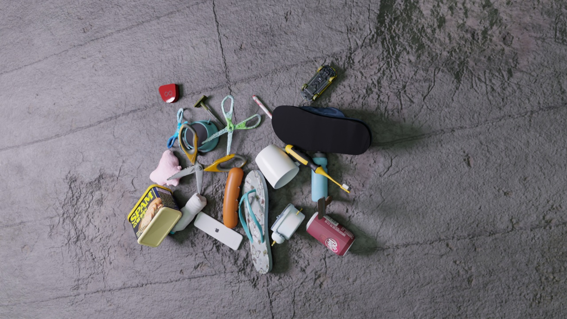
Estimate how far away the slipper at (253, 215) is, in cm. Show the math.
Edge pixels: (253, 170), (259, 273)
Actual size parallel to the image plane ≈ 26.5 cm
Apparent size = √((259 - 253)² + (273 - 170)²) = 103 px
Focal length ≈ 410 px
Distance from the camera = focal length · actual size / apparent size = 410 · 26.5 / 103 = 105.5 cm
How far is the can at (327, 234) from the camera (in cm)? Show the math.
Edge pixels: (309, 219), (349, 248)
Actual size parallel to the image plane ≈ 12.0 cm
Apparent size = √((349 - 309)² + (248 - 219)²) = 49 px
Distance from the camera = focal length · actual size / apparent size = 410 · 12.0 / 49 = 100.4 cm
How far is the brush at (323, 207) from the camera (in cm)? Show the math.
Edge pixels: (329, 195), (318, 218)
Actual size parallel to the image plane ≈ 6.0 cm
Apparent size = √((329 - 318)² + (218 - 195)²) = 25 px
Distance from the camera = focal length · actual size / apparent size = 410 · 6.0 / 25 = 98.4 cm
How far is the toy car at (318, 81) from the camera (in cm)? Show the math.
Edge pixels: (332, 67), (304, 98)
Actual size parallel to the image plane ≈ 10.7 cm
Apparent size = √((332 - 304)² + (98 - 67)²) = 42 px
Distance from the camera = focal length · actual size / apparent size = 410 · 10.7 / 42 = 104.5 cm
